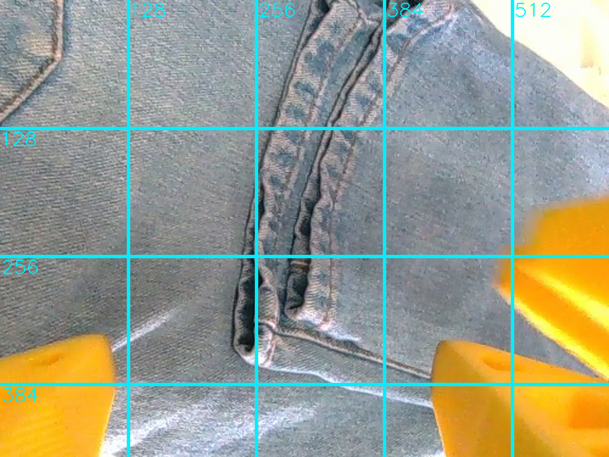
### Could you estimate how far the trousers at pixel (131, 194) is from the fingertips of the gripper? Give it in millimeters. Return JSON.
{"result_mm": 90}

